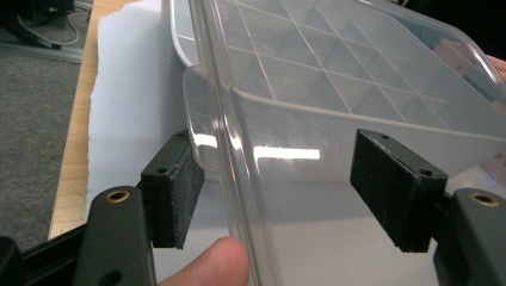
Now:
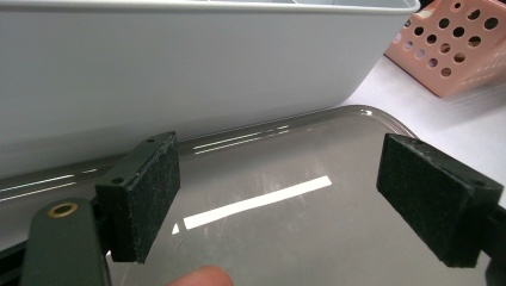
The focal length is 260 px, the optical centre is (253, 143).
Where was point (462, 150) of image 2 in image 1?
out of view
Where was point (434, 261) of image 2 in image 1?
out of view
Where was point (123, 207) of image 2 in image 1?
on the gripper
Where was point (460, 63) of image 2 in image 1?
out of view
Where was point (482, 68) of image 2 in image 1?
out of view
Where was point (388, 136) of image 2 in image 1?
on the gripper
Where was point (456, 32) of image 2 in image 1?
out of view
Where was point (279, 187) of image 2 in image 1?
hidden
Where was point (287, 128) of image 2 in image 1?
hidden
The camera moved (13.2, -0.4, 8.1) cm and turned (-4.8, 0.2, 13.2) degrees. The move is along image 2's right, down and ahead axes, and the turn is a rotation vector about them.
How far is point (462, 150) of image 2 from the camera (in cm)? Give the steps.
Match in image 1: out of view, so can't triangulate
Depth ≈ 20.5 cm
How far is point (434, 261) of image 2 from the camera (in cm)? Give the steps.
Match in image 1: out of view, so can't triangulate
Depth ≈ 12.9 cm
